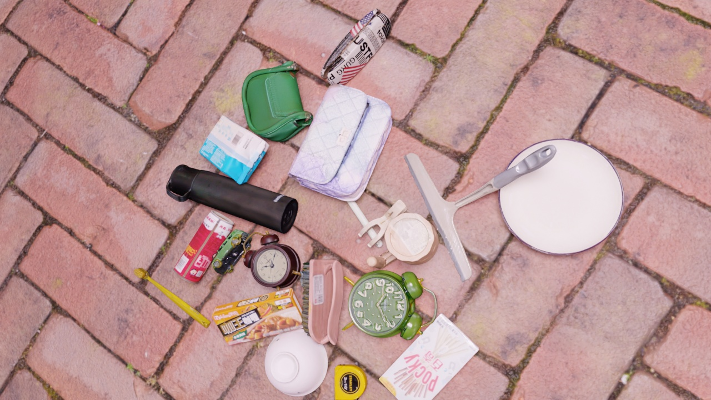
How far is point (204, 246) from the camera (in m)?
0.930
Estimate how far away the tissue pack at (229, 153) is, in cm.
94.9
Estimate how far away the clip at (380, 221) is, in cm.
88.6
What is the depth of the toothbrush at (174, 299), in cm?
97.7
